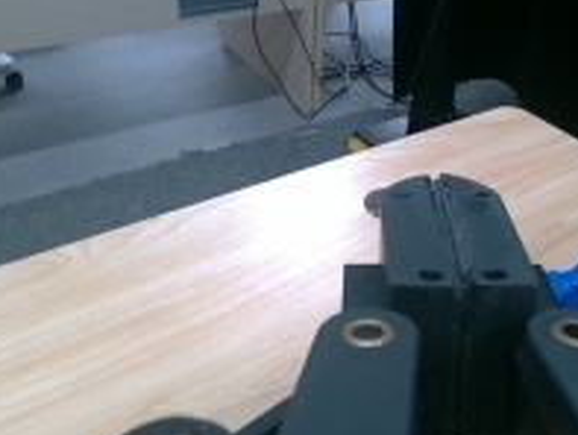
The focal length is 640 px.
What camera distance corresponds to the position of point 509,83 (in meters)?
1.778

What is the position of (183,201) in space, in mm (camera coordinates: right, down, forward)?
(-240, -39, 1523)

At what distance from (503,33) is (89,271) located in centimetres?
149.4

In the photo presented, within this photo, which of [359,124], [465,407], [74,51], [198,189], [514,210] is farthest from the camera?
[74,51]

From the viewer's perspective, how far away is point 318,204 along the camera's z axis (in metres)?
0.552

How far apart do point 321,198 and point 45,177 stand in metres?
1.190

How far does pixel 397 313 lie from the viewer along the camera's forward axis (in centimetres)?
7.5

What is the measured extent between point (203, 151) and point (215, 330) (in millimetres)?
1298

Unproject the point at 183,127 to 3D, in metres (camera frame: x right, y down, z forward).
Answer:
(-0.283, -0.246, 1.786)

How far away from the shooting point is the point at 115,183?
1570 mm

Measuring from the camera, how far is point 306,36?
69.29 inches

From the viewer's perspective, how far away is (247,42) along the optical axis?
2.059 meters

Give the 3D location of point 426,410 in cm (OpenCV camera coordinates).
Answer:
(1.8, 2.5, 8.3)

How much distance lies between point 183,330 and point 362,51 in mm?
1786

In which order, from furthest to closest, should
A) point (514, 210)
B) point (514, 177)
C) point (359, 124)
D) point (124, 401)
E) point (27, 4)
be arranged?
1. point (359, 124)
2. point (27, 4)
3. point (514, 177)
4. point (514, 210)
5. point (124, 401)

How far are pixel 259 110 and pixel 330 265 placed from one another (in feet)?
4.737

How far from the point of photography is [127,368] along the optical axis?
41.3 centimetres

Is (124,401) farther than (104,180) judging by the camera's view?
No

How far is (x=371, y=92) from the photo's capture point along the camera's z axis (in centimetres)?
199.3

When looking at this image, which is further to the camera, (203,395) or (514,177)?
(514,177)

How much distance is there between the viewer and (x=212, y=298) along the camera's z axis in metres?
0.462

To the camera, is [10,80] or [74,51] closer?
[10,80]

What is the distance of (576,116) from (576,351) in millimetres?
1645
